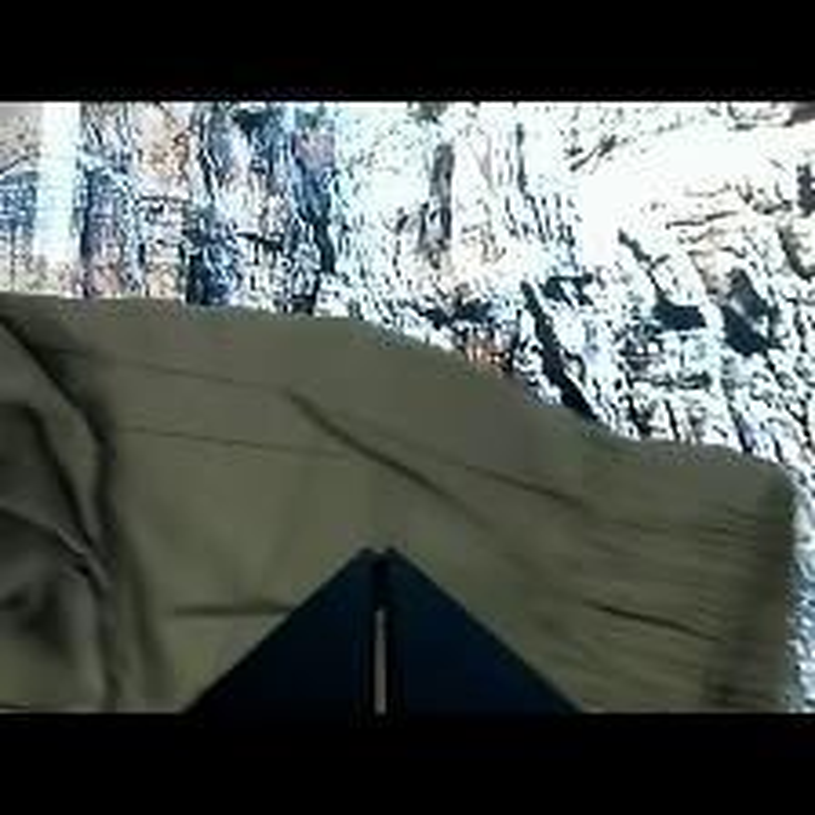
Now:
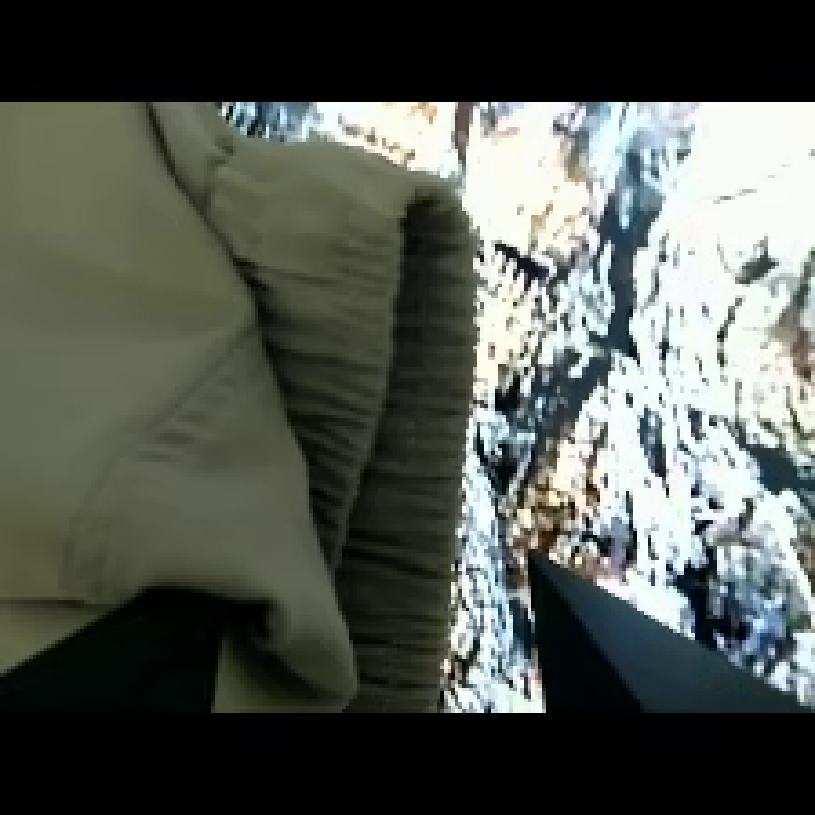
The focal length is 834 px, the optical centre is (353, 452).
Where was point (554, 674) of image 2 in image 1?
on the gripper
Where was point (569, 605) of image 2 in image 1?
on the gripper
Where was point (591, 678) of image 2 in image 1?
on the gripper
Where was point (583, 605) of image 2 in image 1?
on the gripper
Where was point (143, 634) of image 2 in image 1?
on the gripper
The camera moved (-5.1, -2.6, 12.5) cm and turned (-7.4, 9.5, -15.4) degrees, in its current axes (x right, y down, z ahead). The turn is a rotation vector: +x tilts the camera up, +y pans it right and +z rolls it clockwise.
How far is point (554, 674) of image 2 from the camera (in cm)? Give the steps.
Match in image 1: it moves with the camera, so can't triangulate
Depth ≈ 14.8 cm
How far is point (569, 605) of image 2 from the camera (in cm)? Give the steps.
Match in image 1: it moves with the camera, so can't triangulate
Depth ≈ 13.8 cm
